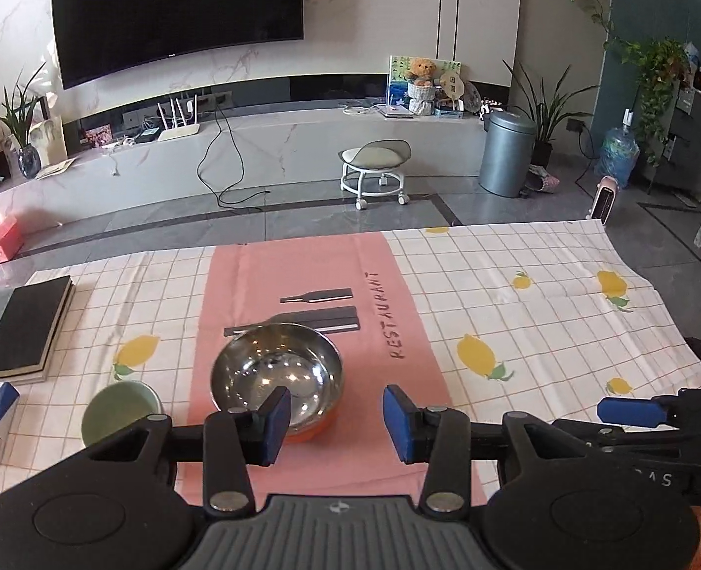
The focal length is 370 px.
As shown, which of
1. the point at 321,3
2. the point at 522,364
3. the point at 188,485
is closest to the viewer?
the point at 188,485

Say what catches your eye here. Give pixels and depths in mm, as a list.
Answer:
- dark book [25, 332]: 402 mm
- stool [375, 169]: 1465 mm
- bin [507, 155]: 1586 mm
- small green bowl [120, 414]: 325 mm

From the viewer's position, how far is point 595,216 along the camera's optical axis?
156.5cm

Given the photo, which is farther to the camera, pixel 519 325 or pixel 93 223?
pixel 93 223

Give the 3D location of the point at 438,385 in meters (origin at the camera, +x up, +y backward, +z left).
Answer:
(-0.115, -0.407, -0.103)

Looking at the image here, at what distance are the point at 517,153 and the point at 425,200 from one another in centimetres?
52.5

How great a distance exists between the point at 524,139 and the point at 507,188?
0.908 feet

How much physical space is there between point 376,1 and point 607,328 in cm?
174.3

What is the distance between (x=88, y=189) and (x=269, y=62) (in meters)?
1.095

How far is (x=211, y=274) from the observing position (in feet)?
1.810

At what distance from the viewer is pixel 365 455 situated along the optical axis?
1.116 feet

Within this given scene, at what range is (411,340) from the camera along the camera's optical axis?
1.509 ft

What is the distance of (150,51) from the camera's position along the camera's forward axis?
1.263 m

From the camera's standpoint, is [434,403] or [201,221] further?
[201,221]

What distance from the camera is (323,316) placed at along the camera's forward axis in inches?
19.14

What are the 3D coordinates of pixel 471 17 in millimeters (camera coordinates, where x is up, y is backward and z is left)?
(1441, -1507, -654)

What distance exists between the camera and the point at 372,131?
162.9 cm

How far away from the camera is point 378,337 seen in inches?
18.19
